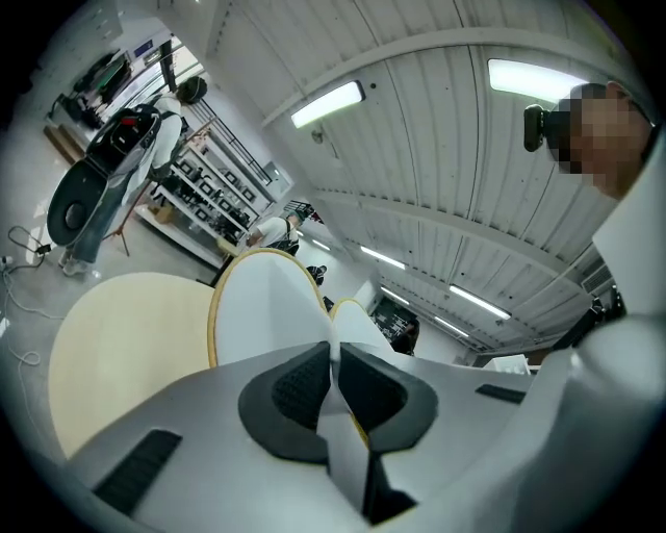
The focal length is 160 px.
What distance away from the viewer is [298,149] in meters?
2.82

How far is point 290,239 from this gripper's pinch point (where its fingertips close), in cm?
173.2

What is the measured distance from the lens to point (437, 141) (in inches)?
47.82

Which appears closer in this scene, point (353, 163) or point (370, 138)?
point (370, 138)

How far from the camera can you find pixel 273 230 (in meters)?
1.60

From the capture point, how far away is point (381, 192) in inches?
98.90

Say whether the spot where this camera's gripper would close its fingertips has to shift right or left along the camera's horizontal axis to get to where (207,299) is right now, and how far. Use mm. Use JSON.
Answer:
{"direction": "left", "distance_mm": 606}

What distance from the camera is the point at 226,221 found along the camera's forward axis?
2691 millimetres

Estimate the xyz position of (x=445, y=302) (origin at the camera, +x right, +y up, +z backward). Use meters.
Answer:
(3.333, -1.159, -4.086)

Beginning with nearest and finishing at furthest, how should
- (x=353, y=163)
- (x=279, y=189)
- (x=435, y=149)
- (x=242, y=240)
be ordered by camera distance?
(x=435, y=149) < (x=353, y=163) < (x=242, y=240) < (x=279, y=189)

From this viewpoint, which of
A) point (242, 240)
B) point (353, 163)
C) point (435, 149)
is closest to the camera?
point (435, 149)

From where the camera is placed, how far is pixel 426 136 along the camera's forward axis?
1.26 meters

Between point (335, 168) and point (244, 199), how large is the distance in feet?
5.94

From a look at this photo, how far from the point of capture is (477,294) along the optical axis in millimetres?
2736

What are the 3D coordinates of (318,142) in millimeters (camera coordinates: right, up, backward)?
(-222, 1657, -1804)

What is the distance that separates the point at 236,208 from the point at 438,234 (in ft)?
12.14

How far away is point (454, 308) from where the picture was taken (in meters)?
3.98

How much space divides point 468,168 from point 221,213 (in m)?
3.85

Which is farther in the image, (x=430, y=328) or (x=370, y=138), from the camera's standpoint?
(x=430, y=328)

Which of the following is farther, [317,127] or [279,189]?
[279,189]

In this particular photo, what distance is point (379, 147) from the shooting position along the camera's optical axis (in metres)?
1.77

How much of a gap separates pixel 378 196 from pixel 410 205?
647 mm

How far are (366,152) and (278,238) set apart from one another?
69.14 inches

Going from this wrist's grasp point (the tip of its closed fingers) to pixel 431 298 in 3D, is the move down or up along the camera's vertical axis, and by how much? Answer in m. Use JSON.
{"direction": "down", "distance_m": 1.065}

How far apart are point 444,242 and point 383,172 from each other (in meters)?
1.57

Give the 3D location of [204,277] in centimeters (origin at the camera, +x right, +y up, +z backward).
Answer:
(-217.8, -22.3, -216.1)

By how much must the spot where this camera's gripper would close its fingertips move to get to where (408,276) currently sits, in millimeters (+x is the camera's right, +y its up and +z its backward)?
(2208, -320, -4376)
